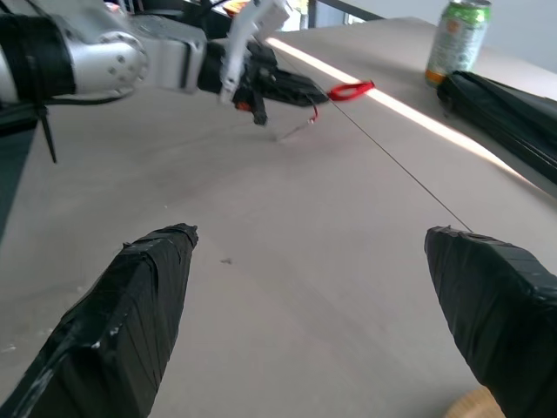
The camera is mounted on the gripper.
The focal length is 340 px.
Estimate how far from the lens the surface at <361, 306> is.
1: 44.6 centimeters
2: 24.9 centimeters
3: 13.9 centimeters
2
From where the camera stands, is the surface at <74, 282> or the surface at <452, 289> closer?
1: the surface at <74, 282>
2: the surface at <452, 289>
2
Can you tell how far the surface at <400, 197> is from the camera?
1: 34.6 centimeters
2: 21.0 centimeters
1
